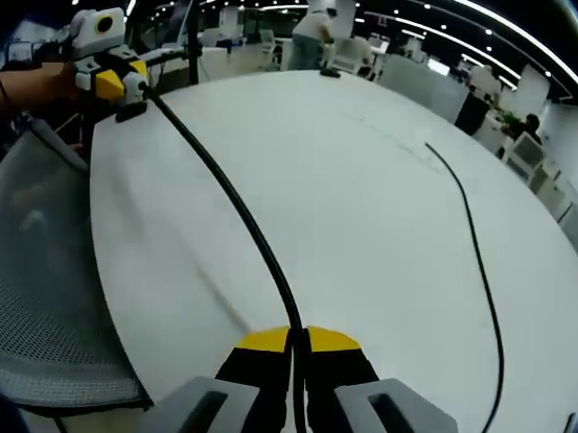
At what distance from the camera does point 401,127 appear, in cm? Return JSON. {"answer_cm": 52.7}
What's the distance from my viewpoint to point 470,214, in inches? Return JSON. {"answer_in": 12.0}
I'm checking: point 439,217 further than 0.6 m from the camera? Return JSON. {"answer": false}
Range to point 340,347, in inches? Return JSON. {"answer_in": 3.1}
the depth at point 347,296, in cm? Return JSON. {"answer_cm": 19.5}
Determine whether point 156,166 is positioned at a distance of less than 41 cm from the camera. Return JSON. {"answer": true}
